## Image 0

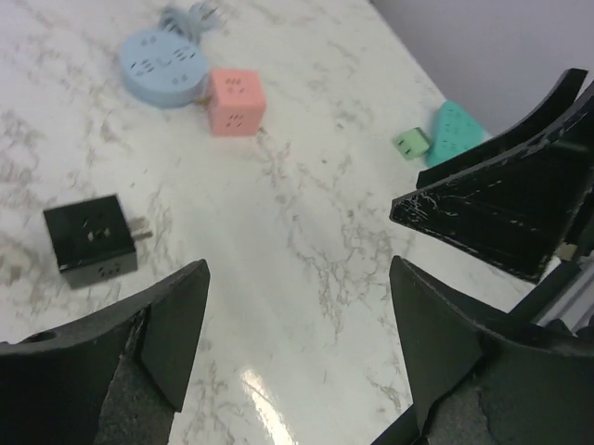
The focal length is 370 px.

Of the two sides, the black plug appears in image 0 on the left.
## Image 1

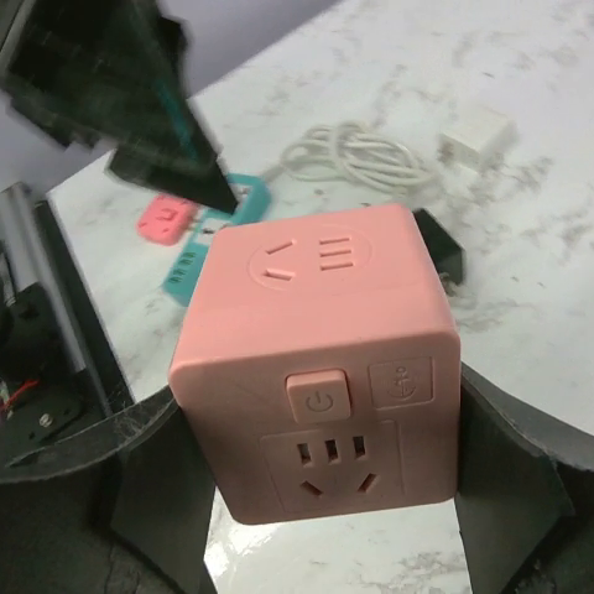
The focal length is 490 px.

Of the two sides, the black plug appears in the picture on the right.
